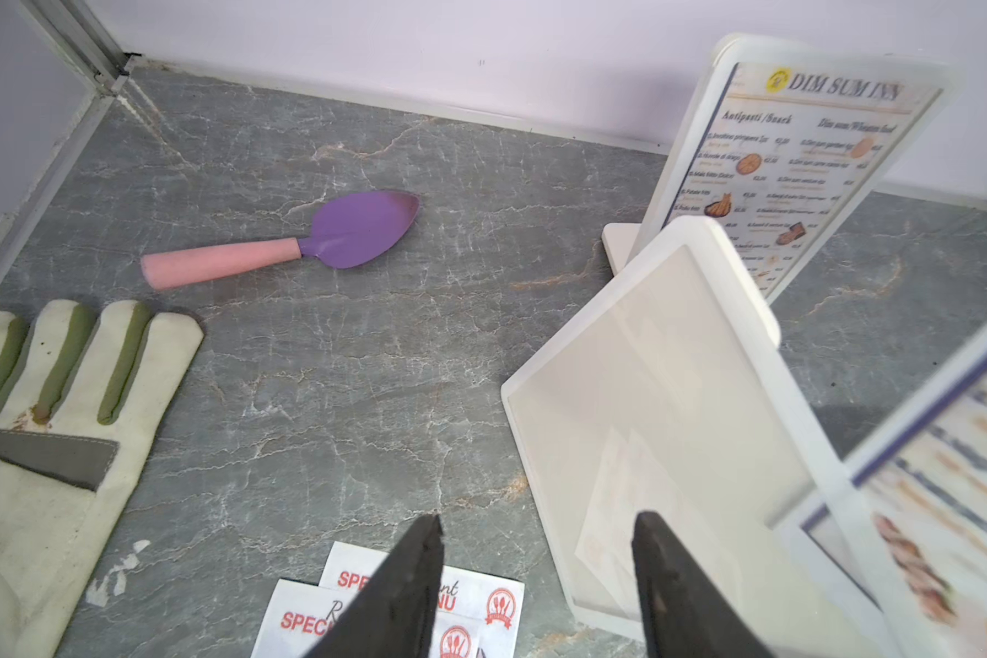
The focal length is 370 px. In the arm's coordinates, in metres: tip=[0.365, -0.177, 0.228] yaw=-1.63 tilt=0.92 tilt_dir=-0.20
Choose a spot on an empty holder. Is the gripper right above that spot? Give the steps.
Empty holder: at (654, 402)
Going straight down, the gripper lands at: (478, 518)
Error right in the image ≈ 0.070 m
Error up in the image ≈ 0.049 m
Image right, in the arm's axes = (cos(yaw), sin(yaw)) = (cos(-1.63), sin(-1.63)) = (-0.059, -0.998)
Image up, in the arm's axes = (-sin(yaw), cos(yaw)) = (0.998, -0.059)
Move = error right × image right + error up × image up = 0.070 × (-0.059, -0.998) + 0.049 × (0.998, -0.059) = (0.045, -0.073) m
Target = tip + move = (0.365, -0.177) + (0.045, -0.073) = (0.410, -0.250) m
Distance to move = √(0.045² + (-0.073)²) = 0.086 m
Lined up (within 0.02 m)? 0.086 ≥ 0.02, so no
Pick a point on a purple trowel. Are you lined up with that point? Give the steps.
Purple trowel: at (318, 240)
Going straight down, the gripper lands at: (478, 518)
Error right in the image ≈ -0.160 m
Error up in the image ≈ 0.216 m
Image right, in the arm's axes = (cos(yaw), sin(yaw)) = (cos(-1.63), sin(-1.63)) = (-0.059, -0.998)
Image up, in the arm's axes = (-sin(yaw), cos(yaw)) = (0.998, -0.059)
Move = error right × image right + error up × image up = -0.160 × (-0.059, -0.998) + 0.216 × (0.998, -0.059) = (0.225, 0.147) m
Target = tip + move = (0.365, -0.177) + (0.225, 0.147) = (0.590, -0.030) m
Distance to move = √(0.225² + 0.147²) = 0.269 m
Lined up (within 0.02 m)? 0.269 ≥ 0.02, so no
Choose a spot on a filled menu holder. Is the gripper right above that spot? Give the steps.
Filled menu holder: at (798, 160)
Going straight down, the gripper lands at: (478, 518)
Error right in the image ≈ 0.197 m
Error up in the image ≈ 0.210 m
Image right, in the arm's axes = (cos(yaw), sin(yaw)) = (cos(-1.63), sin(-1.63)) = (-0.059, -0.998)
Image up, in the arm's axes = (-sin(yaw), cos(yaw)) = (0.998, -0.059)
Move = error right × image right + error up × image up = 0.197 × (-0.059, -0.998) + 0.210 × (0.998, -0.059) = (0.198, -0.209) m
Target = tip + move = (0.365, -0.177) + (0.198, -0.209) = (0.563, -0.386) m
Distance to move = √(0.198² + (-0.209)²) = 0.288 m
Lined up (within 0.02 m)? 0.288 ≥ 0.02, so no
